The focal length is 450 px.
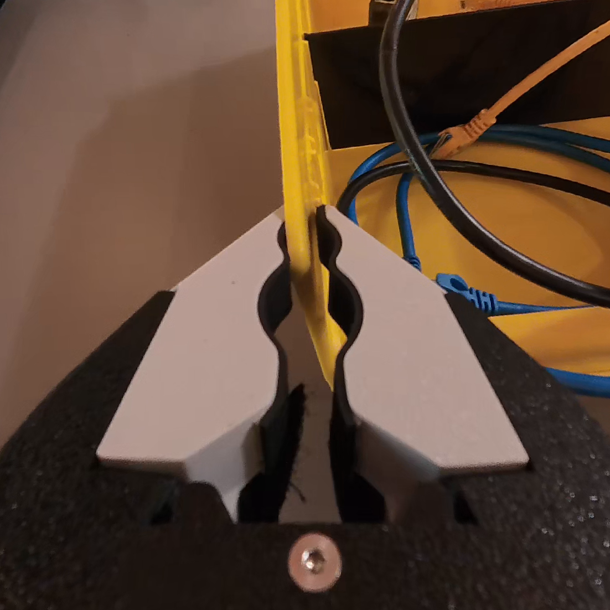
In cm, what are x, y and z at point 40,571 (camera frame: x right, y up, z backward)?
(-3.1, -3.0, -5.7)

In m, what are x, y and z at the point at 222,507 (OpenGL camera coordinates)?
(-0.011, -0.025, -0.061)

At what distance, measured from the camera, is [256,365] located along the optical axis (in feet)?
0.264

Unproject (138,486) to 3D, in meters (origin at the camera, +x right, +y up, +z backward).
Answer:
(-0.022, -0.024, -0.064)

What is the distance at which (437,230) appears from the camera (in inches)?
8.90

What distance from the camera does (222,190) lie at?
0.264 meters

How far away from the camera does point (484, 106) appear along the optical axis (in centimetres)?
23.1

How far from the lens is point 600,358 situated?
0.145 m

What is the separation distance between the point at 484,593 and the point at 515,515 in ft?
0.044

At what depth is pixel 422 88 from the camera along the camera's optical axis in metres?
0.219

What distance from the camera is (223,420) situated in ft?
0.236

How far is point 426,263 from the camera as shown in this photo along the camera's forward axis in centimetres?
21.9

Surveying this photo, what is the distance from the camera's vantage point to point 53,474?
6.6 centimetres
